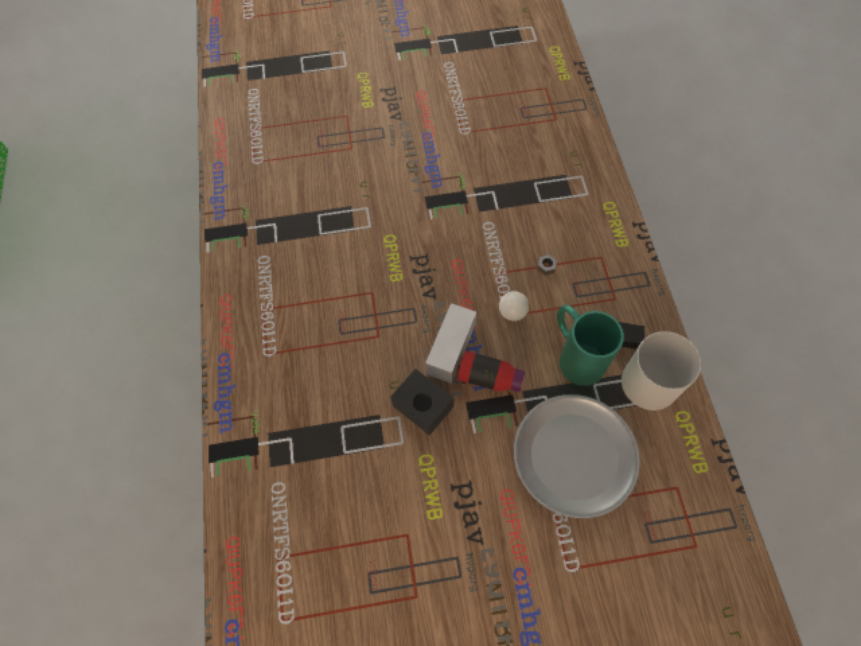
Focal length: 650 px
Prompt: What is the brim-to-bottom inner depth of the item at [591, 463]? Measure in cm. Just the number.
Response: 1

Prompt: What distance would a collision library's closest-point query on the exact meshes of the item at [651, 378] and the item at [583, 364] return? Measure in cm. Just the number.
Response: 2

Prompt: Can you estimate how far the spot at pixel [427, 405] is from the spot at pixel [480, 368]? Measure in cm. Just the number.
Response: 9

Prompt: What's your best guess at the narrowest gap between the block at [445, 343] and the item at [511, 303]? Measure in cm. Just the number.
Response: 4

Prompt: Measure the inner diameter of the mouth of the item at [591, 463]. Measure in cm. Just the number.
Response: 16

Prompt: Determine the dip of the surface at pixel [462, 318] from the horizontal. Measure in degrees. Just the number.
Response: 0

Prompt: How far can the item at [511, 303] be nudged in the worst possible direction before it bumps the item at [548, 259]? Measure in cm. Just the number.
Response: 6

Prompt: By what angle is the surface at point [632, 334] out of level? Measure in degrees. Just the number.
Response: 1

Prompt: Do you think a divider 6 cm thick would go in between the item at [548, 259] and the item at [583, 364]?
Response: Yes

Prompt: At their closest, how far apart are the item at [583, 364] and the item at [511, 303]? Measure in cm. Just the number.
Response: 4

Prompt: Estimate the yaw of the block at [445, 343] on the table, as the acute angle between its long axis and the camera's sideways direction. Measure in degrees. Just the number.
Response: 69

